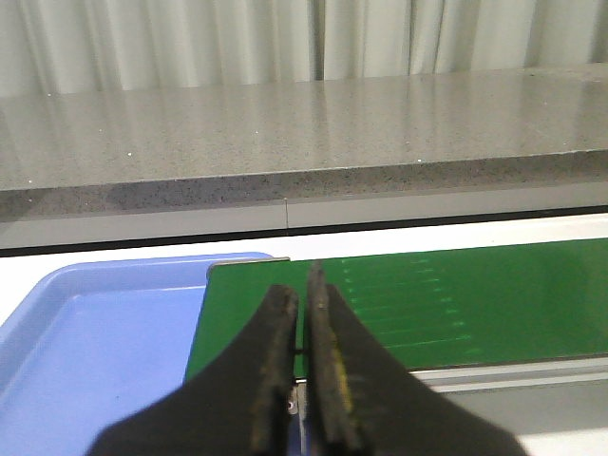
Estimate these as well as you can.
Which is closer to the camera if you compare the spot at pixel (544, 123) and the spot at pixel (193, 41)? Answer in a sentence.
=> The spot at pixel (544, 123) is nearer.
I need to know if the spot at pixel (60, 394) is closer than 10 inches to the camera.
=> Nope
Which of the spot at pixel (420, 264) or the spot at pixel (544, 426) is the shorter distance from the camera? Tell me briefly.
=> the spot at pixel (544, 426)
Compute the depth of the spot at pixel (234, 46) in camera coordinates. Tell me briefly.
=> 44.0 inches from the camera.
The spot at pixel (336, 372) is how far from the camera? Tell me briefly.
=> Looks like 3.1 inches.
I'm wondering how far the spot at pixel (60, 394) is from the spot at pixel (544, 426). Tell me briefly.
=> 15.3 inches
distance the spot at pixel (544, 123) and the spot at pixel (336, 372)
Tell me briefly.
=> approx 29.0 inches
